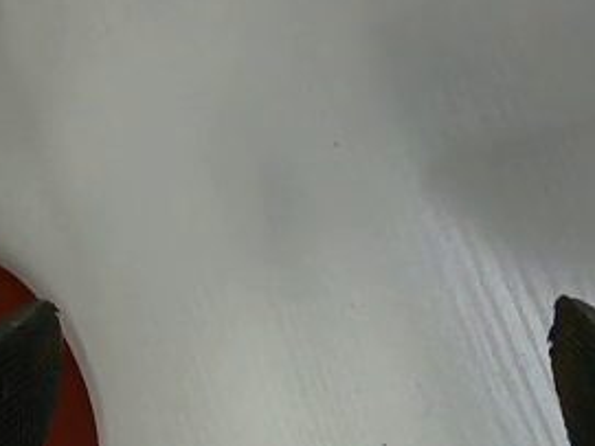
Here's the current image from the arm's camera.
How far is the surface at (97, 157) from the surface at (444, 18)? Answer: 12.0 cm
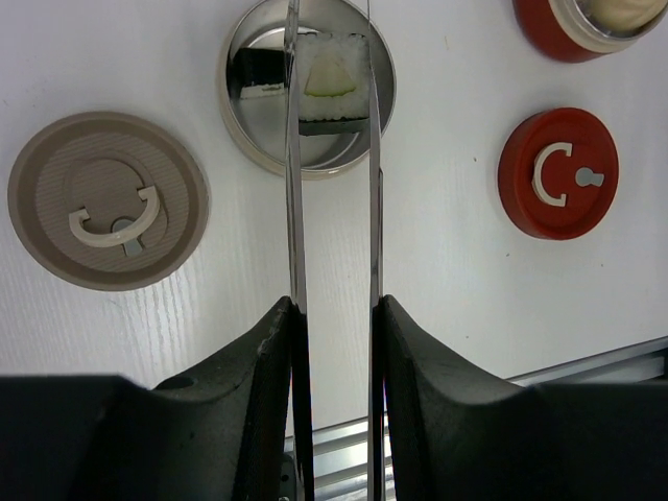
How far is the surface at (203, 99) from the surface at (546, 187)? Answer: 28.8 cm
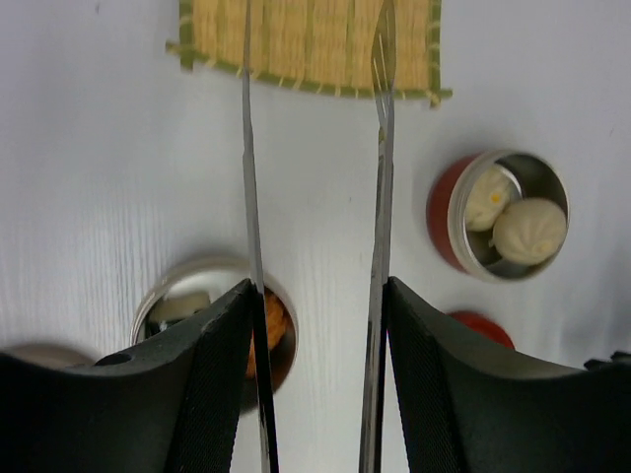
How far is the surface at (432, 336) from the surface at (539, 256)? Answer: 28.0 cm
